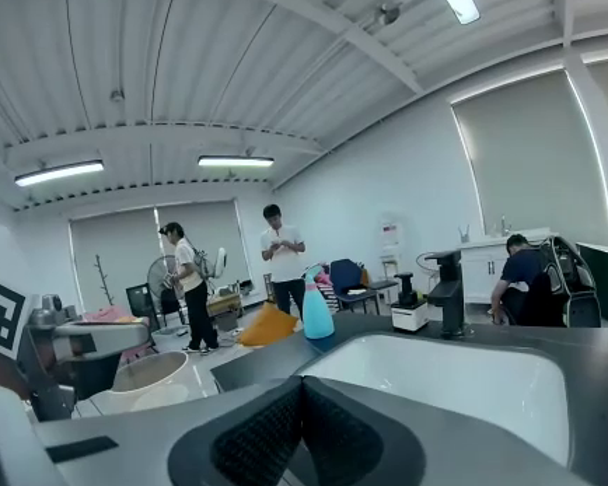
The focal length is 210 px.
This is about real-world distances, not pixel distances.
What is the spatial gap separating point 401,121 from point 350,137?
2.964 ft

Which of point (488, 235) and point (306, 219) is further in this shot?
point (306, 219)

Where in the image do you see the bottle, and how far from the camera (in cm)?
[317, 308], 56.4 cm

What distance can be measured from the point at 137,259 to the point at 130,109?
2793 millimetres

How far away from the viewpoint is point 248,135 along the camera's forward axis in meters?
2.93

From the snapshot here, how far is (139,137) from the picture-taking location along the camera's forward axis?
210.9 centimetres

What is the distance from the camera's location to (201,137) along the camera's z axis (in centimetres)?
254.8

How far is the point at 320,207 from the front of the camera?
13.658 feet

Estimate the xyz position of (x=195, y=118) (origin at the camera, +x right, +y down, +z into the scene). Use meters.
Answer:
(-1.353, -1.614, 2.364)

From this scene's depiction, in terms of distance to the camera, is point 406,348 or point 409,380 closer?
point 409,380

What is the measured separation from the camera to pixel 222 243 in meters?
4.45

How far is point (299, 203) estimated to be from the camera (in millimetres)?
4623

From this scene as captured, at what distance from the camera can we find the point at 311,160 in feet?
13.07

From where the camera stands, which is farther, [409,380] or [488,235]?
[488,235]

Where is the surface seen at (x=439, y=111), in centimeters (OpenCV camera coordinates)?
(174.7, -177.4, 232.6)

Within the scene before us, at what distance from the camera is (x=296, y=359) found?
47.3 cm

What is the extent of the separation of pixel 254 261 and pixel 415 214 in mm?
3440

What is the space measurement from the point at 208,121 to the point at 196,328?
2.68 metres
